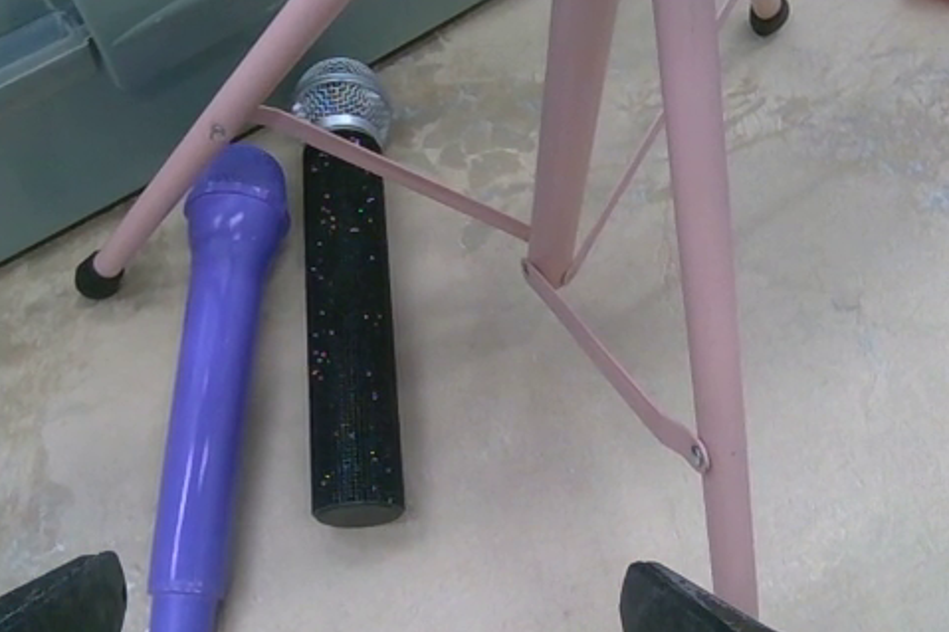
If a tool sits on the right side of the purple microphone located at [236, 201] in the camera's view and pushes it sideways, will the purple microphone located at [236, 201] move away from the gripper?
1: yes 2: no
1: yes
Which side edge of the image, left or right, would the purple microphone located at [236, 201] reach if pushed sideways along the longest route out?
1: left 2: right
2: right
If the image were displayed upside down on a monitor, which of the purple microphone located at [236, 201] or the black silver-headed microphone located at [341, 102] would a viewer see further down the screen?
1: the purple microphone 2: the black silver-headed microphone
2: the black silver-headed microphone
